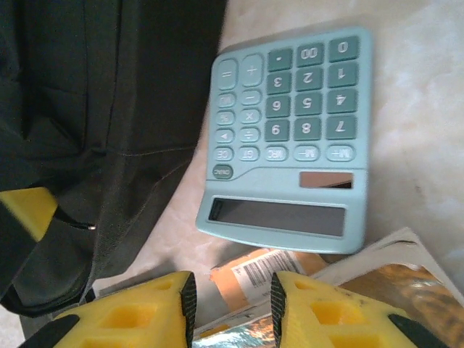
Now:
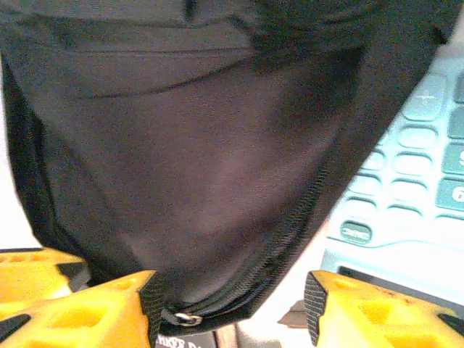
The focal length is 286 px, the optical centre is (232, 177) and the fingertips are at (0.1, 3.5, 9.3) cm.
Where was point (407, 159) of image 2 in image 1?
[246, 113]
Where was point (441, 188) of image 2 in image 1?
[266, 128]
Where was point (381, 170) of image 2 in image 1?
[233, 124]
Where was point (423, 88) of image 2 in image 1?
[249, 64]
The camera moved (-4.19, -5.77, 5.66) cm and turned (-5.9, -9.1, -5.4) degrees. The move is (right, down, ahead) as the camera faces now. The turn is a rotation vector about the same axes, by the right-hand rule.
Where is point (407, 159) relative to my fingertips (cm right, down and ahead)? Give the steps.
Same point in image 1: (246, 113)
Lens distortion: small
Without the rotation = (246, 113) rotated by (5.9, 9.1, 5.4) degrees = (301, 83)
Shift in x = 301 − 407 = -106 px
Pixels from centre = 301 − 232 = 69 px
Depth = (focal length × move right − pixels from centre × move ahead) ÷ shift = (286 × (-4.19) − 69 × 5.66) ÷ (-106) = (-1198.34 − 390.54) ÷ (-106) = -1588.88 ÷ (-106) = 15.0 cm
Right of the camera = (x − centre x) × depth ÷ focal length = (407 − 232) × 15.0 ÷ 286 = 9.2 cm
Down from the camera = (y − centre y) × depth ÷ focal length = (159 − 177) × 15.0 ÷ 286 = -0.9 cm
From the fingertips = (right, down, depth) − fingertips = (9.2, -0.9, 15.0) − (0.1, 3.5, 9.3) = (9.1, -4.4, 5.7) cm
Between the fingers? no
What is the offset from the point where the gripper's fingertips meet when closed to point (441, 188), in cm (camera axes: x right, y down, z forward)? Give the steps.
Same point in image 1: (266, 128)
Lens distortion: small
Without the rotation = (266, 128) rotated by (5.9, 9.1, 5.4) degrees = (321, 101)
Shift in x = 321 − 441 = -120 px
Pixels from centre = 321 − 232 = 89 px
Depth = (focal length × move right − pixels from centre × move ahead) ÷ shift = (286 × (-4.19) − 89 × 5.66) ÷ (-120) = (-1198.34 − 503.74) ÷ (-120) = -1702.08 ÷ (-120) = 14.2 cm
Right of the camera = (x − centre x) × depth ÷ focal length = (441 − 232) × 14.2 ÷ 286 = 10.4 cm
Down from the camera = (y − centre y) × depth ÷ focal length = (188 − 177) × 14.2 ÷ 286 = 0.5 cm
From the fingertips = (right, down, depth) − fingertips = (10.4, 0.5, 14.2) − (0.1, 3.5, 9.3) = (10.3, -3.0, 4.9) cm
Between the fingers? no
